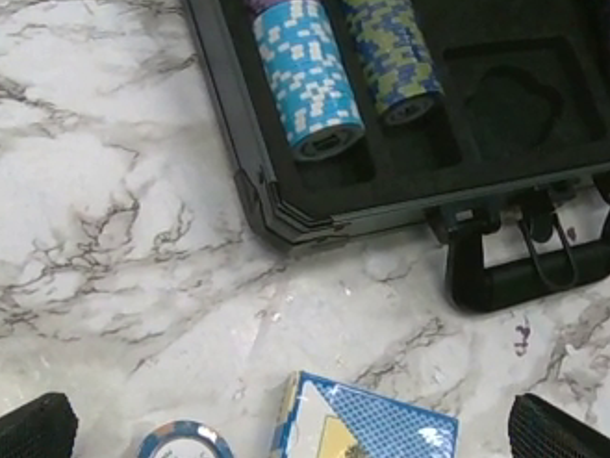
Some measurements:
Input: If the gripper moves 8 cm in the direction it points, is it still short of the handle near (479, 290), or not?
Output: yes
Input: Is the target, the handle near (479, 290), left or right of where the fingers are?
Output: Right, I think.
